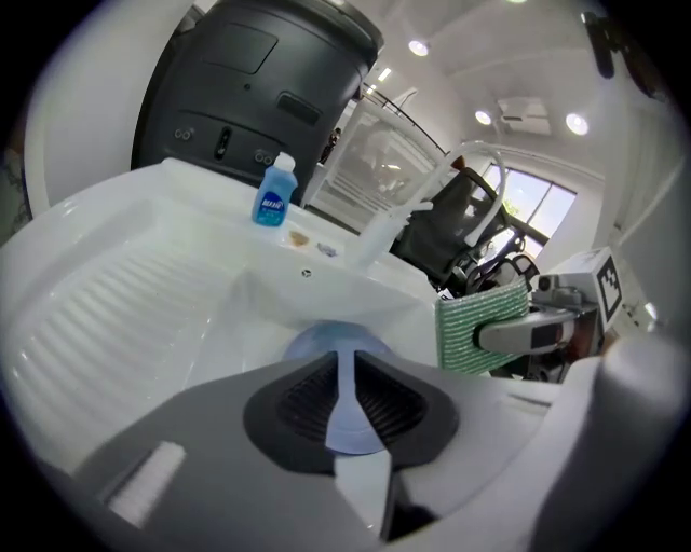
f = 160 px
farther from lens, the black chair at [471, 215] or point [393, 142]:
The black chair at [471, 215].
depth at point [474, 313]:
12.3 centimeters.
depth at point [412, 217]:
80.6 centimeters.
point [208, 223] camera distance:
18.5 centimeters.
